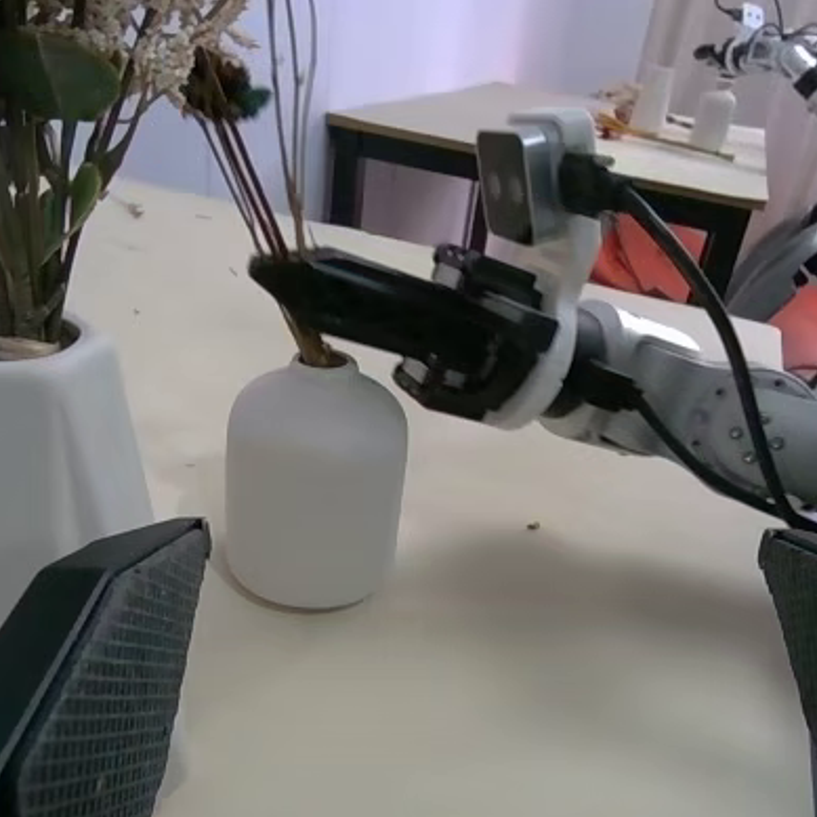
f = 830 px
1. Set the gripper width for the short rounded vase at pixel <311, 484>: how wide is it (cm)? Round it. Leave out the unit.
7
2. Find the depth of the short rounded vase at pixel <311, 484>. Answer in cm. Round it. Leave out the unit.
31
